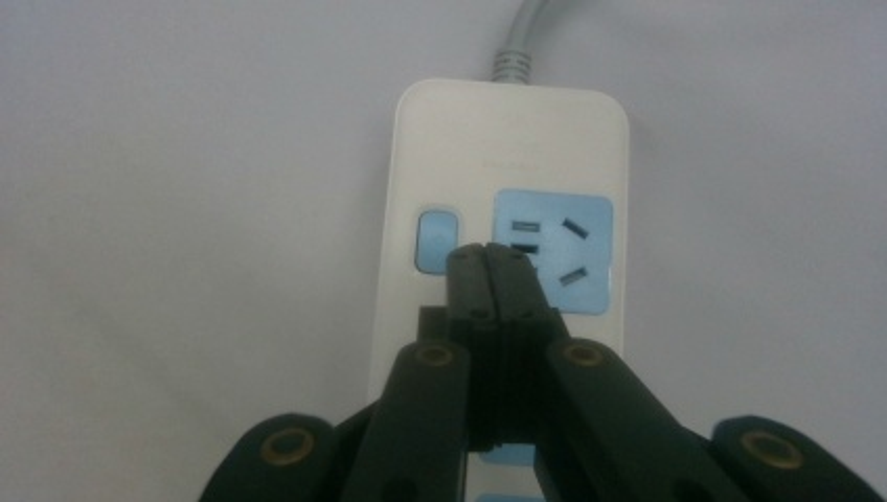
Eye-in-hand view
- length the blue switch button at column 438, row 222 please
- Around 1.9cm long.
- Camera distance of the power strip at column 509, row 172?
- Estimated at 13.5cm.
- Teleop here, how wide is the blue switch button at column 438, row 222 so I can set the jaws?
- Maybe 1.1cm.
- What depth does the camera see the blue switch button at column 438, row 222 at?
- 13.2cm, roughly.
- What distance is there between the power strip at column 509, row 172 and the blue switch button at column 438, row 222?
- Roughly 2.6cm in a straight line.
